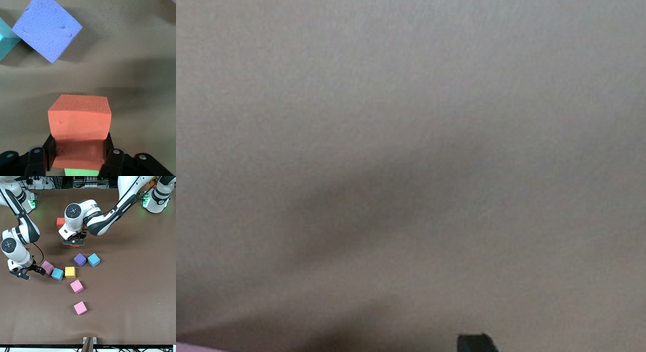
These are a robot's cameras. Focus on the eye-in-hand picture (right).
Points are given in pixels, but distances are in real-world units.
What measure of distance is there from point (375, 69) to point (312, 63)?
21mm

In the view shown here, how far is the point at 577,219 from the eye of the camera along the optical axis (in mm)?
223

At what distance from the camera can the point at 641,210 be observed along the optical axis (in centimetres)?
22.4

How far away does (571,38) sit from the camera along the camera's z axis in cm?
21.2

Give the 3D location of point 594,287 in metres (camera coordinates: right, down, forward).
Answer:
(0.059, 0.036, 0.227)

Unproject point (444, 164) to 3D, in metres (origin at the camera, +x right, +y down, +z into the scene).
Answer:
(0.011, -0.004, 0.215)

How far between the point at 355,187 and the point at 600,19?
96mm

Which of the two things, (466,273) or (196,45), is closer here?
(196,45)

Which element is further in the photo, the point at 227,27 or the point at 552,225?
the point at 552,225

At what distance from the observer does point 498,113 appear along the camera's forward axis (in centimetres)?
21.4

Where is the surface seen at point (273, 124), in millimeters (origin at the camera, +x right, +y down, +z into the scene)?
(-46, -17, 208)

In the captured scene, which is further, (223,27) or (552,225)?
(552,225)

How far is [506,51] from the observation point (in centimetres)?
21.0

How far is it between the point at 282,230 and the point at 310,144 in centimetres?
3.1

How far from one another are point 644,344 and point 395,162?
10.3 centimetres

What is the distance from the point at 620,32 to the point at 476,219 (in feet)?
0.248

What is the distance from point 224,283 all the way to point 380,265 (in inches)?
2.10

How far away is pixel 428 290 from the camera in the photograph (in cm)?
22.3

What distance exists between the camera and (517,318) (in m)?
0.227

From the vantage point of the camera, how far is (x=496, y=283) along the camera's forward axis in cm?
22.4

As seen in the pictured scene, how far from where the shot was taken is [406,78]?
0.686 feet
